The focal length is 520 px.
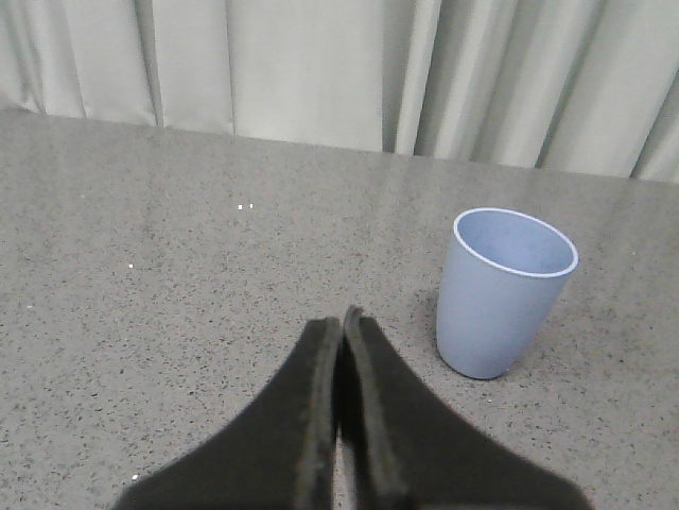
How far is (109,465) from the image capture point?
0.934 feet

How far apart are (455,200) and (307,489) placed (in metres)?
0.56

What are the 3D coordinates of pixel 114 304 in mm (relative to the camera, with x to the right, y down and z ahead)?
(-167, 54, 387)

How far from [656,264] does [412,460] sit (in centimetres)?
57.4

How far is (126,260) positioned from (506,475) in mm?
418

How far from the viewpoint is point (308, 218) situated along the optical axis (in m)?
0.53

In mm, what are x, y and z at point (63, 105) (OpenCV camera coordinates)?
(-341, -154, 645)

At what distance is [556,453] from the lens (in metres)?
0.33

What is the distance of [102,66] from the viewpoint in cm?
61.4

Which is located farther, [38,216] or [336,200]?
[336,200]

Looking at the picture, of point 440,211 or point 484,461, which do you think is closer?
point 484,461

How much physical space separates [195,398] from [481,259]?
196mm

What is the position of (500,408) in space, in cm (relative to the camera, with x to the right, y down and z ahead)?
(10.8, 12.0, 35.5)

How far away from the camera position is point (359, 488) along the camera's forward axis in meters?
0.08

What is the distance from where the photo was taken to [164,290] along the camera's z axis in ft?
1.34

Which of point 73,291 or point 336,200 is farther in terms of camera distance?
point 336,200

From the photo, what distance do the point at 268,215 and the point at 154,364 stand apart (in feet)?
0.69

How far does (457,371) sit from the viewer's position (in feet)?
1.23

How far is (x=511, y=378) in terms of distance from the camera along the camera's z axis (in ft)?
1.24

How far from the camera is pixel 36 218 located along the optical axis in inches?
18.26

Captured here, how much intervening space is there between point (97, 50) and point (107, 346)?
0.40 m

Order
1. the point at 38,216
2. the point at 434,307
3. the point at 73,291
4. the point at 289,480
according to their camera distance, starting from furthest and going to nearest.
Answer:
the point at 38,216, the point at 434,307, the point at 73,291, the point at 289,480

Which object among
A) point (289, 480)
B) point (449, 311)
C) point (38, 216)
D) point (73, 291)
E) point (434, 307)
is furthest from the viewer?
point (38, 216)
